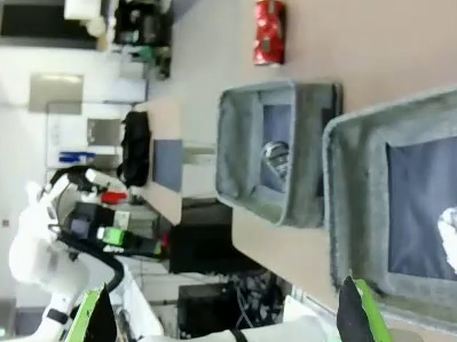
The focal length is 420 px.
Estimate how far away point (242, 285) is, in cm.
285.5
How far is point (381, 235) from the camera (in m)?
0.490
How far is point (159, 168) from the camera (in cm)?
225.3
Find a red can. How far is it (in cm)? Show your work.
Position in the image: (269, 29)
Edges: (255, 31), (285, 32)
Apparent span = √((285 − 255)² + (32 − 31)²) = 30 px
Real span ≈ 5.6 cm
Depth = focal length × real span ÷ apparent span = 420 × 5.6 ÷ 30 = 78.4 cm
